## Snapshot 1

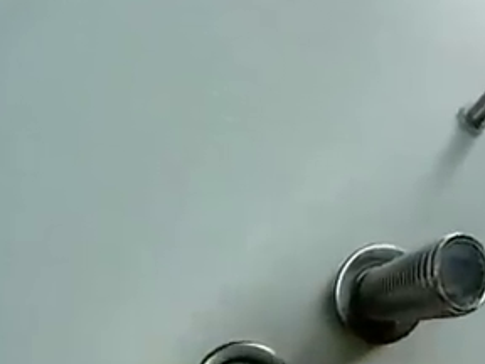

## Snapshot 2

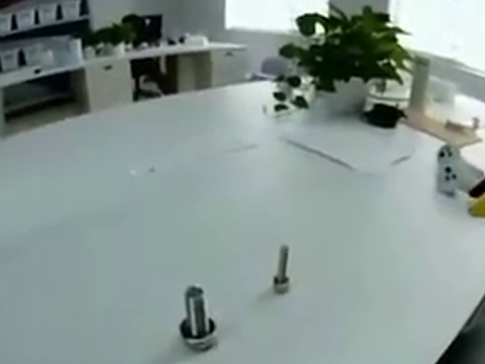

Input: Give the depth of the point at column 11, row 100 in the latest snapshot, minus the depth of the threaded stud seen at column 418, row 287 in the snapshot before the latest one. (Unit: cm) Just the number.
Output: 428.5
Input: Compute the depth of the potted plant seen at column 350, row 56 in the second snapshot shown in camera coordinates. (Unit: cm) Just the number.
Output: 99.4
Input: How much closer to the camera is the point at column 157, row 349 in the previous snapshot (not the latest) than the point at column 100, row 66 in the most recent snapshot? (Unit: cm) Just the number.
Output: 277.6
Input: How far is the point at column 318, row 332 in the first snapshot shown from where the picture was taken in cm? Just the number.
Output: 12.6
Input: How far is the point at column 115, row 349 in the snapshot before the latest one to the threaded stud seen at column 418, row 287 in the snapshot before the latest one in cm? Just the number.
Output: 11.3
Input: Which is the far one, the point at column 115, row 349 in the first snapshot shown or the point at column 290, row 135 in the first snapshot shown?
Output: point at column 290, row 135 in the first snapshot shown
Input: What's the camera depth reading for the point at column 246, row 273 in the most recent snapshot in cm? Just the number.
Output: 43.2
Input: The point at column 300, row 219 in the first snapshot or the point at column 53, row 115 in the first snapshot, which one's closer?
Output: point at column 300, row 219 in the first snapshot
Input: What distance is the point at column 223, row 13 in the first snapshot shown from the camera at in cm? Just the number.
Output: 19.1
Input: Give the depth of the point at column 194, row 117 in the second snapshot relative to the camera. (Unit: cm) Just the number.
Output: 104.8
